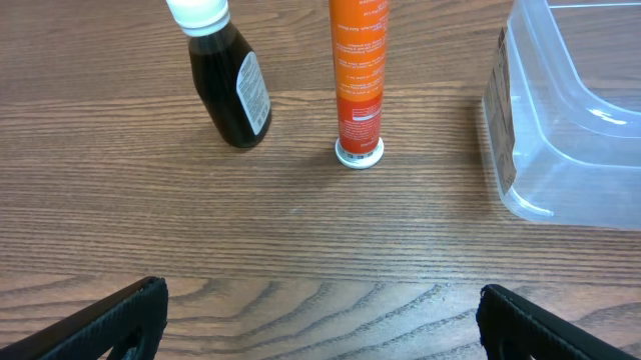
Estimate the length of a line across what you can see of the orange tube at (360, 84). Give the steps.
True size ≈ 2.5 cm
Edges: (336, 84), (383, 84)
Size in the image = 383 - 336 = 47 px
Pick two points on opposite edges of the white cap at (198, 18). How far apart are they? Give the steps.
True size ≈ 2.8 cm
Edges: (174, 18), (228, 18)
Size in the image = 228 - 174 = 54 px
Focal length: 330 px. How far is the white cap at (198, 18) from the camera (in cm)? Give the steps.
Depth = focal length × true size / size in the image = 330 × 2.8 / 54 = 17.1 cm
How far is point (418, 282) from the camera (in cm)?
18.4
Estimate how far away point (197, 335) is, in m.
0.181
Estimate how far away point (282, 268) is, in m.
0.196
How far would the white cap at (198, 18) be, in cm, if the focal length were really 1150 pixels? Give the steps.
Depth = focal length × true size / size in the image = 1150 × 2.8 / 54 = 59.6 cm
